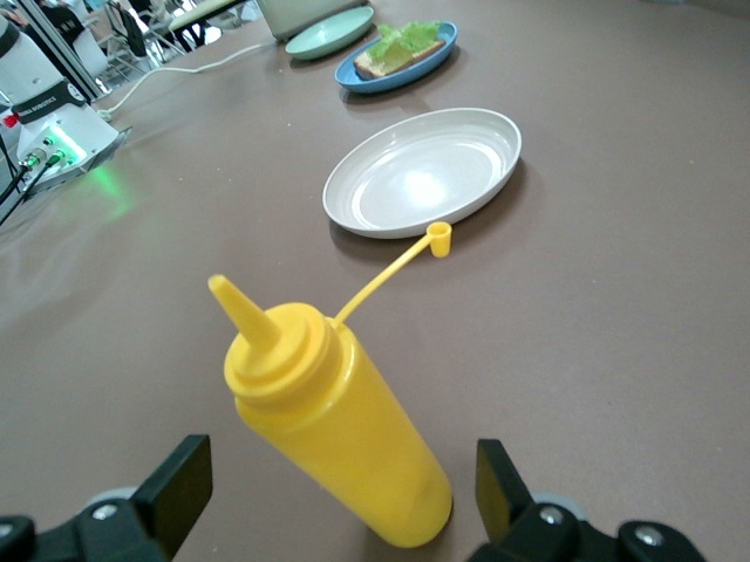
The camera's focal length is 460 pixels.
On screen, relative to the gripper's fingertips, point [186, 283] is higher.
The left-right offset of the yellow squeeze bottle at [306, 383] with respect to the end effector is 0.011 m left.
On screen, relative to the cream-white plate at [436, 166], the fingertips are lower.
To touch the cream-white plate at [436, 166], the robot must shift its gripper 0.073 m right, 0.143 m up and 0.317 m forward.
